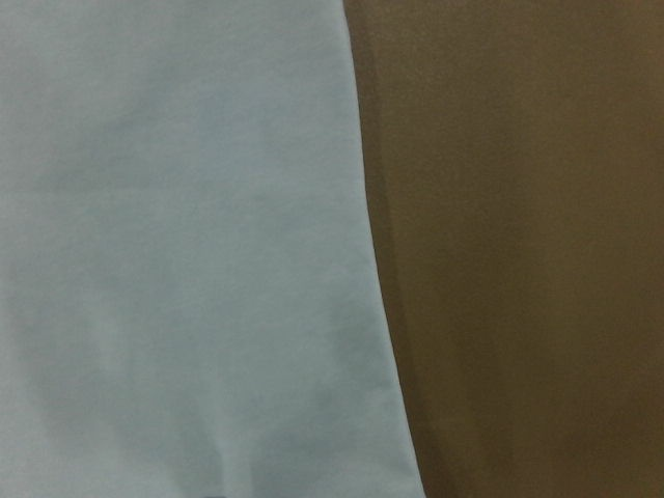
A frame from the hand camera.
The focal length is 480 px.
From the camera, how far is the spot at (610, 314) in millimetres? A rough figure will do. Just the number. 149
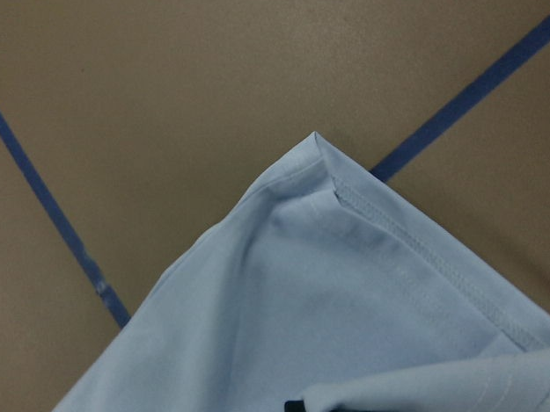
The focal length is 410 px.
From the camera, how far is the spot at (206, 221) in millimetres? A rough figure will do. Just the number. 233
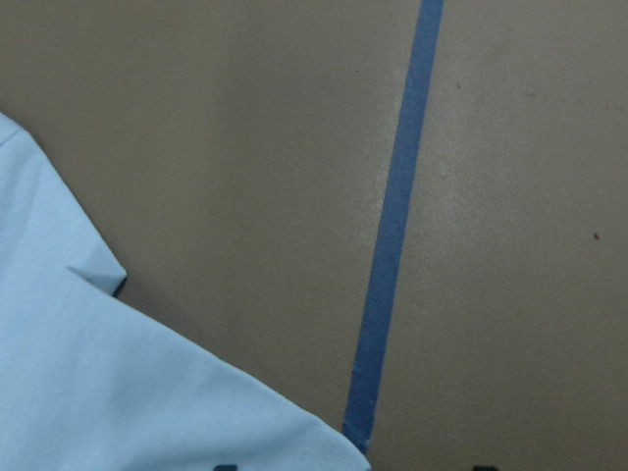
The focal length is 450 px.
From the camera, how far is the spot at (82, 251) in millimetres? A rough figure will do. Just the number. 178
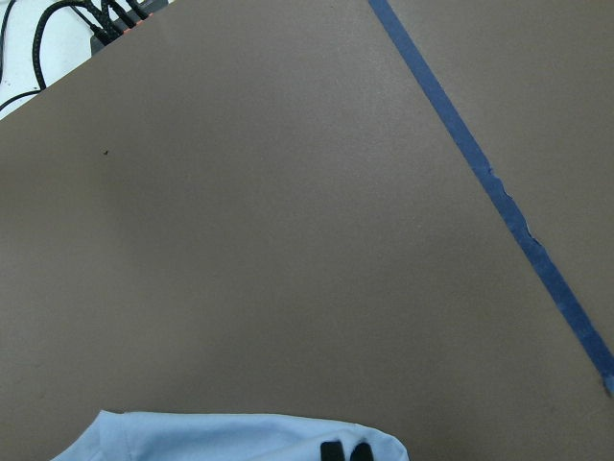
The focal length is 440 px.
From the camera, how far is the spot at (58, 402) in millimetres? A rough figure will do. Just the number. 299
